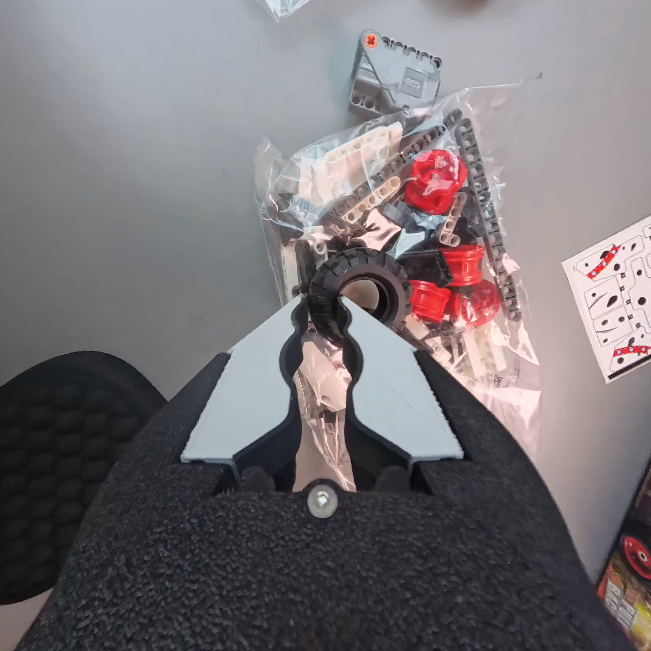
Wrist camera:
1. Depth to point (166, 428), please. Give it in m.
Approx. 0.069 m.
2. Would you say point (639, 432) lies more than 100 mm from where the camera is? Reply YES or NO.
YES.
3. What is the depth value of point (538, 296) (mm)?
Approx. 202 mm.
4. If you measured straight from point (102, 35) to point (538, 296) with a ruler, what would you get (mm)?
Approx. 323 mm.
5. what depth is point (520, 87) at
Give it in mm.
Approx. 179 mm.
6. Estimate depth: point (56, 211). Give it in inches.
Approx. 6.6 in.
